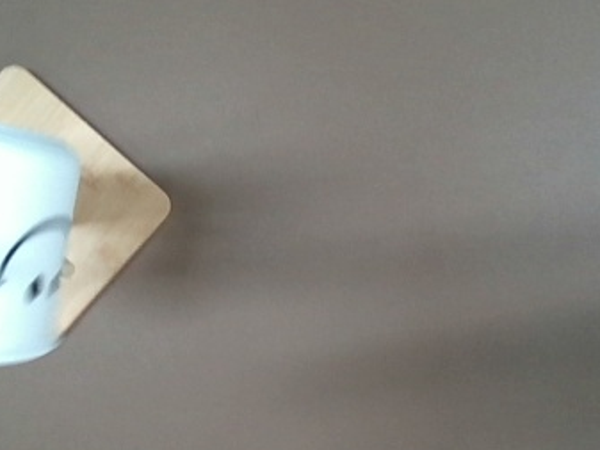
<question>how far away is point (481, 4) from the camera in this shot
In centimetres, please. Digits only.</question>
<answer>55.4</answer>
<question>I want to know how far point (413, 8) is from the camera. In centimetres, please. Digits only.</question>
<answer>55.2</answer>
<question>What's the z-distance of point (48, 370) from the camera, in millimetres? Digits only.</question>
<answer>531</answer>
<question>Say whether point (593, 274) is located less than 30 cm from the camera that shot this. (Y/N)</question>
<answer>N</answer>
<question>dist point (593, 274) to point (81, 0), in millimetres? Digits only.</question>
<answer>452</answer>
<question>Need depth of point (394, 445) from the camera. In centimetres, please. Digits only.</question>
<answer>53.8</answer>
